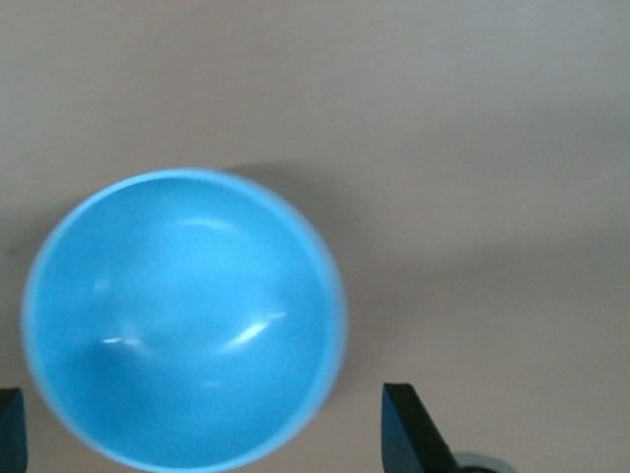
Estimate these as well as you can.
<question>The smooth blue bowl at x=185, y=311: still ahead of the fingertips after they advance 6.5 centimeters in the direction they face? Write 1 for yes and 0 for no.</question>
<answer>1</answer>
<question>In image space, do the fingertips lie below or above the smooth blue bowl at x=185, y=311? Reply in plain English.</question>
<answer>The fingertips appear below the smooth blue bowl at x=185, y=311 in the picture.</answer>
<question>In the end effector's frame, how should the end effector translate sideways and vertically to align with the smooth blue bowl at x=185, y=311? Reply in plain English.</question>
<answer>Aligning the claw with the smooth blue bowl at x=185, y=311 in the tool frame takes 1.9 centimeters left and 2.1 centimeters down.</answer>
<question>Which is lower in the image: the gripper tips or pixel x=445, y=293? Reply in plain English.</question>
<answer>The gripper tips are lower in the image.</answer>
